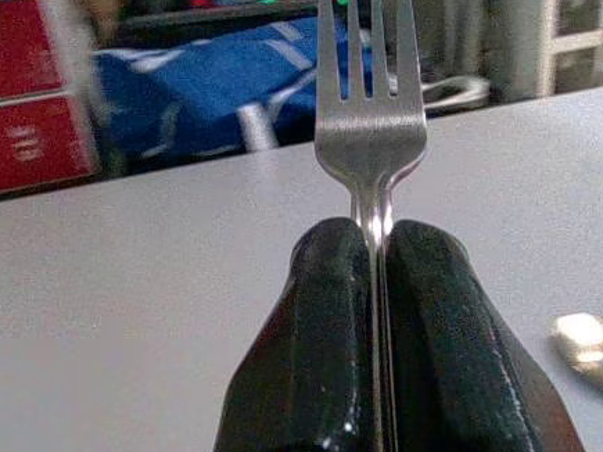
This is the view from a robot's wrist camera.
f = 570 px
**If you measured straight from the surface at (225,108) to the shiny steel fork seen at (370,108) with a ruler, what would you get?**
Straight line: 55.9 cm.

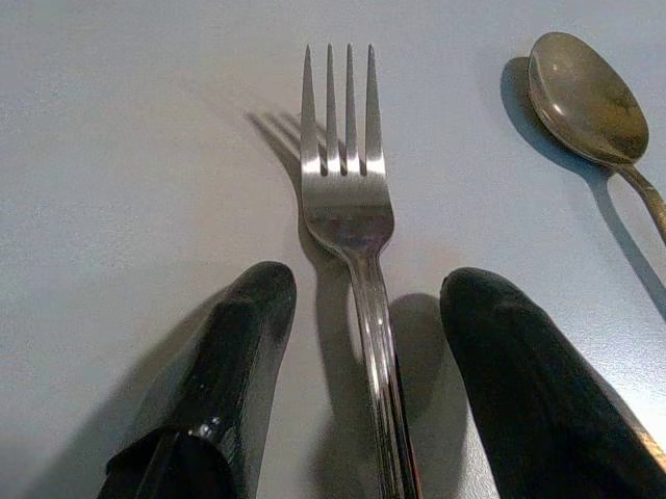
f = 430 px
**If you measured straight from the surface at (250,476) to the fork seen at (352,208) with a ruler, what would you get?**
Straight line: 7.6 cm.

